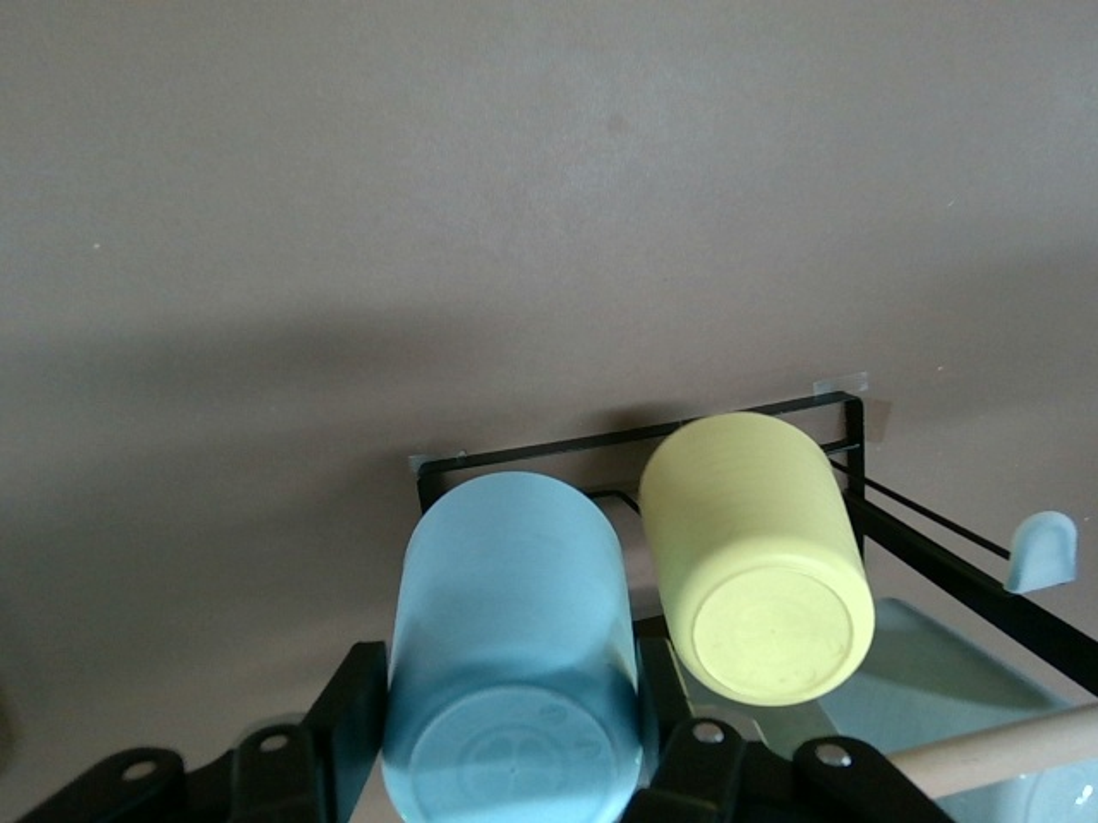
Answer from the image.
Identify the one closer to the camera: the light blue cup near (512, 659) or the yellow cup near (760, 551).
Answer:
the light blue cup
